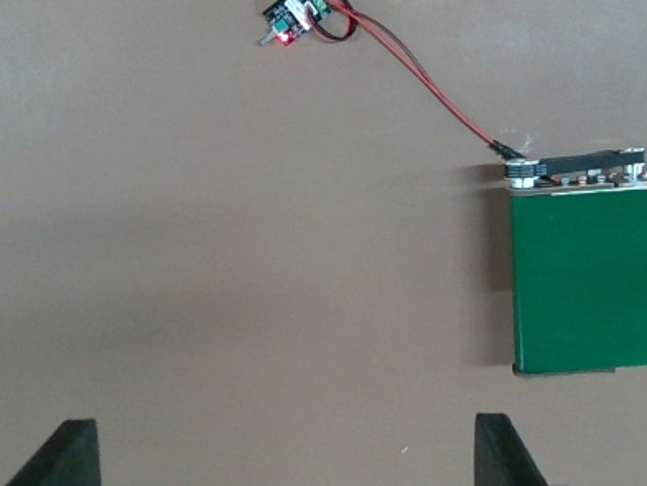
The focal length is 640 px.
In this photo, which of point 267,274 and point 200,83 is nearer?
point 200,83

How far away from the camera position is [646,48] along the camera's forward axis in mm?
536

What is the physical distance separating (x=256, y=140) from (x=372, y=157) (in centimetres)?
10.5

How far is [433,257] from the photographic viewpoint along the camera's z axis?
1.920 ft

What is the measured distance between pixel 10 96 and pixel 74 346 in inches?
9.37

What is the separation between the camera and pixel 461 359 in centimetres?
60.7

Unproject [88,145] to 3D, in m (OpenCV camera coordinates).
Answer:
(-0.211, -0.088, 0.569)

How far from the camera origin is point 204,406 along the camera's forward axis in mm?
624

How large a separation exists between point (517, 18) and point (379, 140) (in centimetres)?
15.9

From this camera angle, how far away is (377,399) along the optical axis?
2.027 ft

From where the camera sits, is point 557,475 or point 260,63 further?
point 557,475

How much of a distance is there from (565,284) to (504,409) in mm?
161

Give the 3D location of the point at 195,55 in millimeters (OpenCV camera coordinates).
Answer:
(-113, -164, 548)

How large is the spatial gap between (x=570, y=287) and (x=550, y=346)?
0.052 meters

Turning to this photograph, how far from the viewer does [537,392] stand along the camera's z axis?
2.010 ft

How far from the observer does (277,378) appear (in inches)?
24.23

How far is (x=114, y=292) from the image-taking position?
1.968ft

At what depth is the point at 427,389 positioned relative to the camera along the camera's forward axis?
61.5 cm

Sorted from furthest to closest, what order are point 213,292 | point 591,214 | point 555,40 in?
point 213,292 → point 555,40 → point 591,214

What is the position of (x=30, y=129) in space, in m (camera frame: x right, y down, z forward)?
(-0.263, -0.102, 0.567)

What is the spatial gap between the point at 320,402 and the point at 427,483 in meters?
0.133

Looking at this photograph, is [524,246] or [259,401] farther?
[259,401]

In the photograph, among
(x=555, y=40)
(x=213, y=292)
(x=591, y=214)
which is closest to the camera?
(x=591, y=214)
